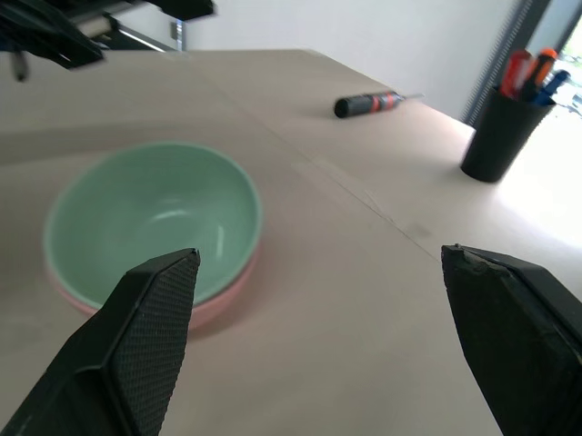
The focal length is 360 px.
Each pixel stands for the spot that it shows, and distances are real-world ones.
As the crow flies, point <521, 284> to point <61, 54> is 19.9 centimetres.
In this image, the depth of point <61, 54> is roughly 16.4 centimetres.
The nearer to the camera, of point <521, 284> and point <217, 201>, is point <521, 284>.
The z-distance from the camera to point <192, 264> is 9.6 centimetres.
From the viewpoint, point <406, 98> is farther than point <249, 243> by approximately 49.2 centimetres.
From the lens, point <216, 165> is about 27.0 centimetres away.
